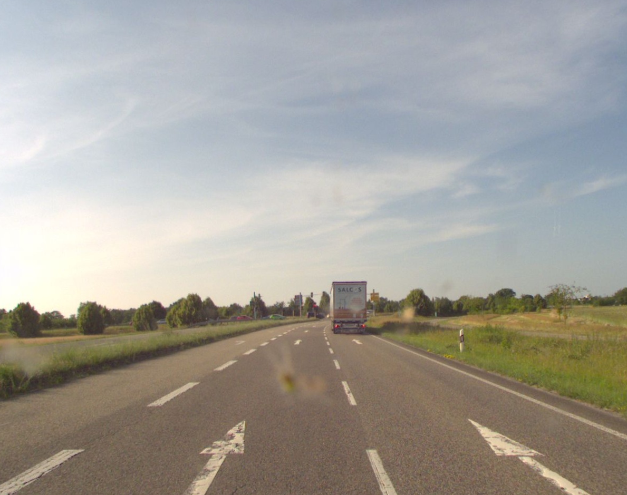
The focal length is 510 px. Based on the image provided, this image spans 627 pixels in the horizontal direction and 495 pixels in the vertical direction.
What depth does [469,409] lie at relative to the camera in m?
7.75

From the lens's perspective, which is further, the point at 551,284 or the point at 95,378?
the point at 551,284

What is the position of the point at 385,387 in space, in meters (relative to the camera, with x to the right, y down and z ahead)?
(1.46, 2.85, 10.24)

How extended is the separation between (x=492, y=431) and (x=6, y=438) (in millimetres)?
6227

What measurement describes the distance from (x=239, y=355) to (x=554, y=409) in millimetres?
13262

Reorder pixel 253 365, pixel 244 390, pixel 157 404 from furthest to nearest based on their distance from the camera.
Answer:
1. pixel 253 365
2. pixel 244 390
3. pixel 157 404

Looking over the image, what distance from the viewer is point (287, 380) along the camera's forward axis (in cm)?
1155

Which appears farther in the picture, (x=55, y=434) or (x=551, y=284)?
(x=551, y=284)

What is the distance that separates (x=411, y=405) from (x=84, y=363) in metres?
9.86

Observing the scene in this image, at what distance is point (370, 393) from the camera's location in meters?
9.47

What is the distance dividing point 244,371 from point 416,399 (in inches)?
248

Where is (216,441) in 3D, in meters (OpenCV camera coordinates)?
(-1.19, 2.33, 5.95)

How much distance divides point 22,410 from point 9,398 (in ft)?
5.24

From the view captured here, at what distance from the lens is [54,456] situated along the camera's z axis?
17.5 ft

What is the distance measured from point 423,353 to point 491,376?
721 centimetres

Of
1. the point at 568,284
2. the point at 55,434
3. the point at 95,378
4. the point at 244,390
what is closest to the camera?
the point at 55,434

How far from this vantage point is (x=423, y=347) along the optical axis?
74.6 feet

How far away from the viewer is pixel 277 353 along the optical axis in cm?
2023

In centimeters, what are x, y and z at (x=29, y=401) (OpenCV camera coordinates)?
(-527, 282, 905)

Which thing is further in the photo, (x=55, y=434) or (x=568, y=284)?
(x=568, y=284)

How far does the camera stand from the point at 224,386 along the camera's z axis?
420 inches

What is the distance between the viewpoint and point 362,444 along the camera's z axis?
18.9ft

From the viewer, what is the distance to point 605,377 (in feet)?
37.7
